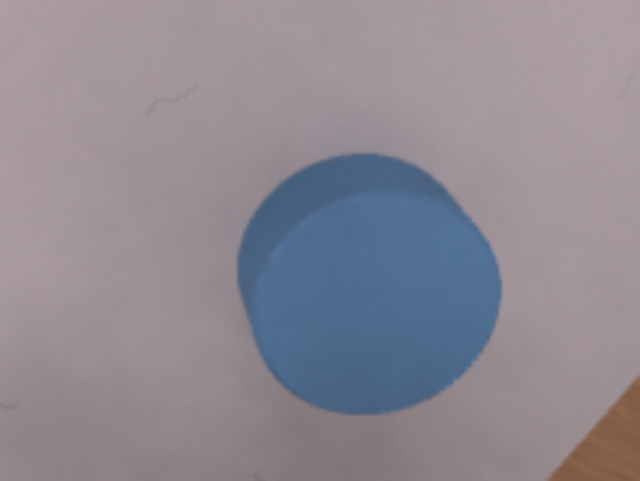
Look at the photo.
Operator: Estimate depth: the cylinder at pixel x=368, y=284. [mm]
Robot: 245
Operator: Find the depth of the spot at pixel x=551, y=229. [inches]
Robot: 10.9
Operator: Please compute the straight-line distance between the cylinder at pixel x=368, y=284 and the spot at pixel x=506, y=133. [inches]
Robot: 1.9
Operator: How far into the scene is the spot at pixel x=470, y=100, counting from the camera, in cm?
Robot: 26.1
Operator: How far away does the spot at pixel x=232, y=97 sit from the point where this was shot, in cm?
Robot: 25.0
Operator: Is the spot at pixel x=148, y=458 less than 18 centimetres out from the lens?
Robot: nope
